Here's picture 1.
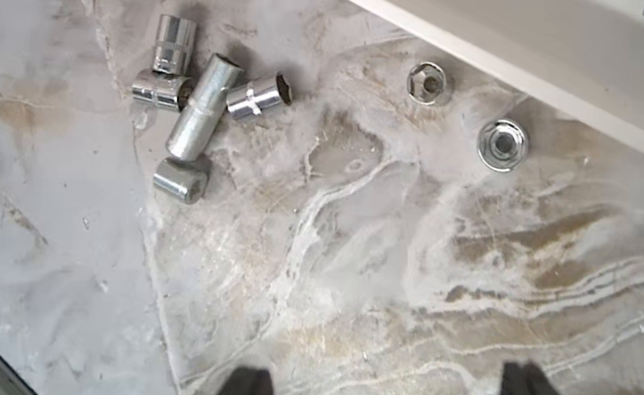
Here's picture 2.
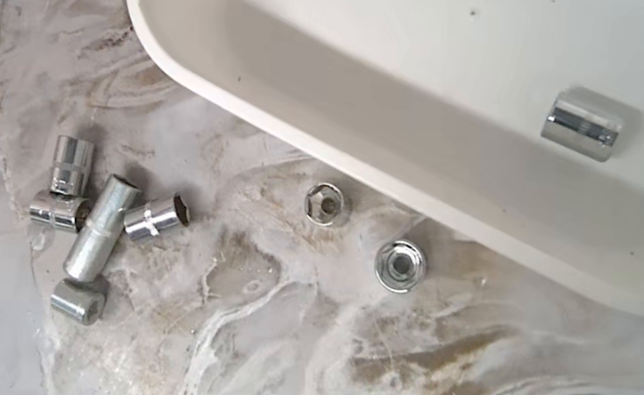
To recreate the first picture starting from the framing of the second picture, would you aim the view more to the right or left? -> Left
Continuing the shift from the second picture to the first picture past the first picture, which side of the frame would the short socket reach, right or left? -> Right
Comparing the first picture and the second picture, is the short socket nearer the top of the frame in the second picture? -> No
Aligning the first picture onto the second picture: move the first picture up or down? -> Down
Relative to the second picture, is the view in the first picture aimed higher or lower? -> Lower
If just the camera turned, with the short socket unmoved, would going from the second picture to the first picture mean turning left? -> Yes
